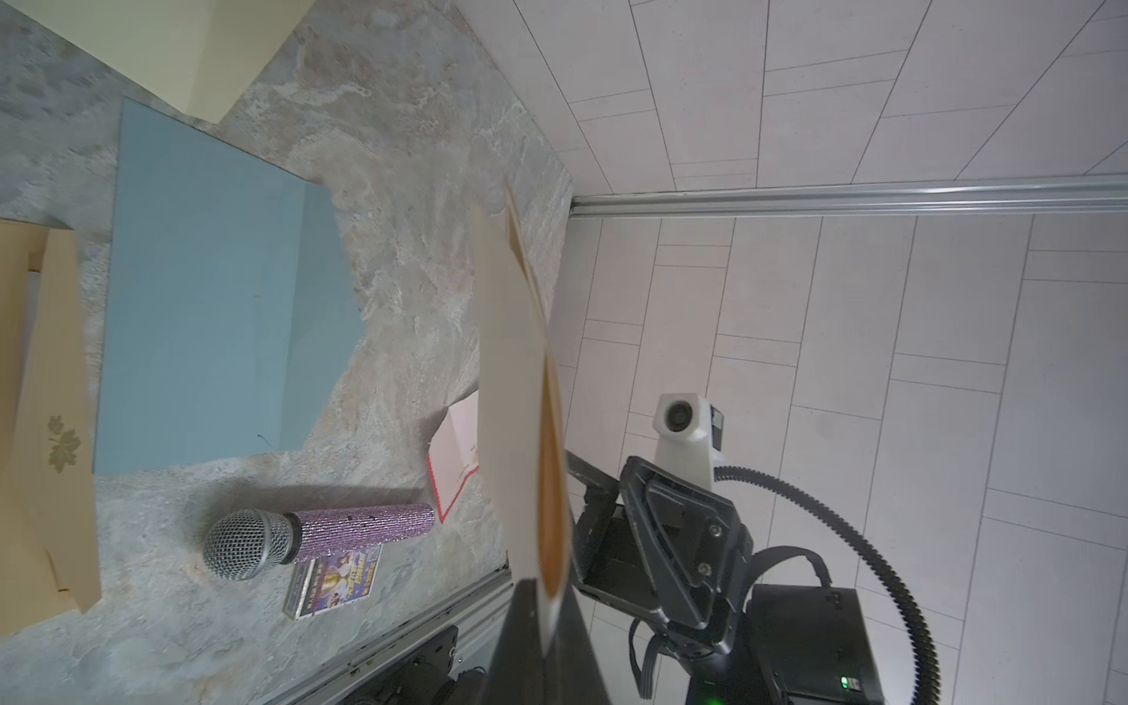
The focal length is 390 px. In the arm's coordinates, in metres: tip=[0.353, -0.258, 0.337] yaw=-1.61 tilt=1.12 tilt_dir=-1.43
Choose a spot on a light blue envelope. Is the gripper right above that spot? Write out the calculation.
Light blue envelope: at (232, 316)
Where the gripper would land: (59, 389)
Offset right in the picture ≈ 0.094 m
Offset up in the picture ≈ 0.025 m
Picture right, in the arm's axes = (cos(yaw), sin(yaw)) = (cos(-1.61), sin(-1.61)) = (-0.039, -0.999)
Picture up, in the arm's axes = (-sin(yaw), cos(yaw)) = (0.999, -0.039)
Move = offset right × picture right + offset up × picture up = 0.094 × (-0.039, -0.999) + 0.025 × (0.999, -0.039) = (0.021, -0.095) m
Goal = tip + move = (0.353, -0.258) + (0.021, -0.095) = (0.374, -0.353) m
Distance to move = √(0.021² + (-0.095)²) = 0.097 m
Lined up (within 0.02 m)? 0.097 ≥ 0.02, so no
